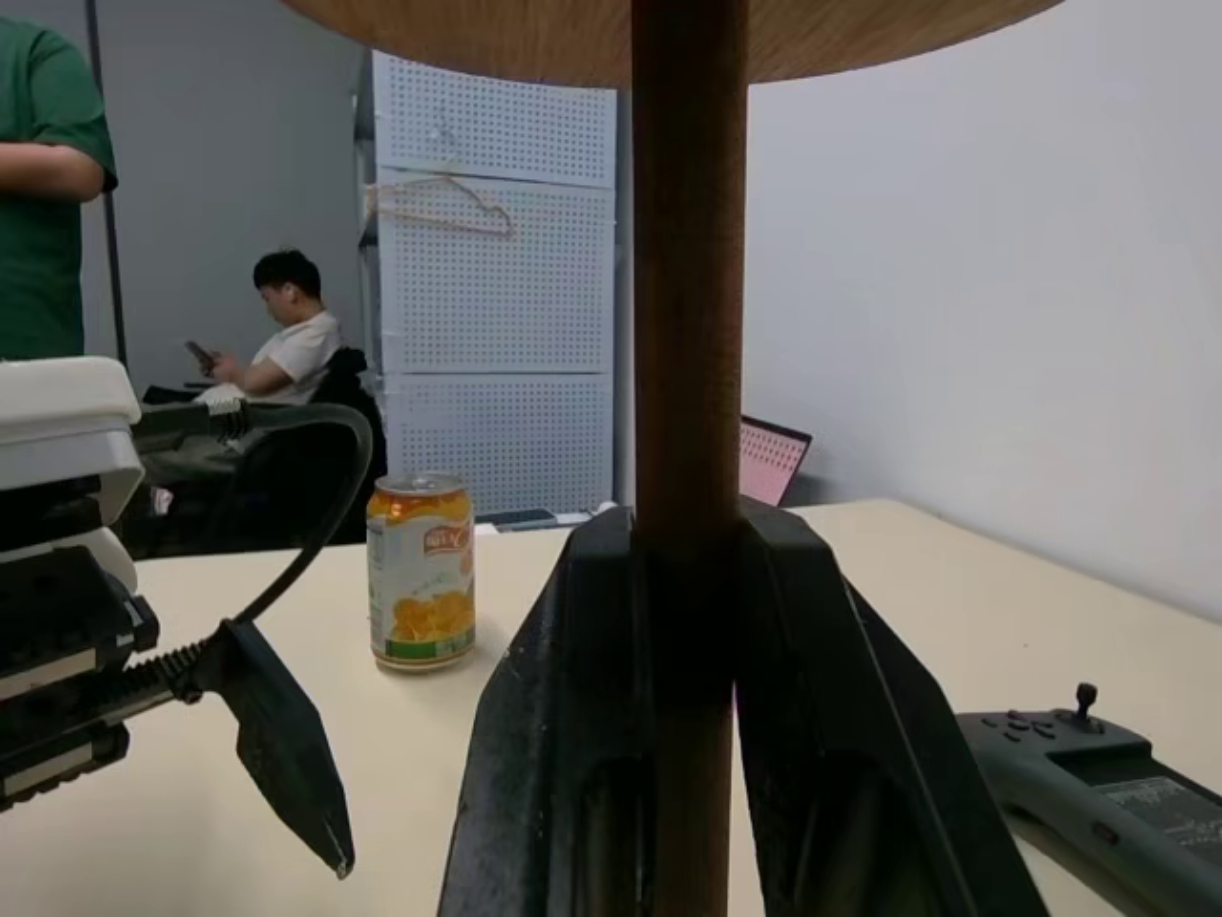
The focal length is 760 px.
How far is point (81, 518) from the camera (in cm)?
17.3
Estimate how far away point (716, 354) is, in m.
0.08
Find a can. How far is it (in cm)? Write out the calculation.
Position in the image: (417, 520)
Opposite edges: (419, 474), (422, 669)
Size in pixels = sqrt((422 - 419)**2 + (669 - 474)**2) = 195 px
Physical size ~ 11.6 cm
Distance = focal length * physical size / size in pixels = 760 * 11.6 / 195 = 45.2 cm
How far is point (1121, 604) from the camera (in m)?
0.60
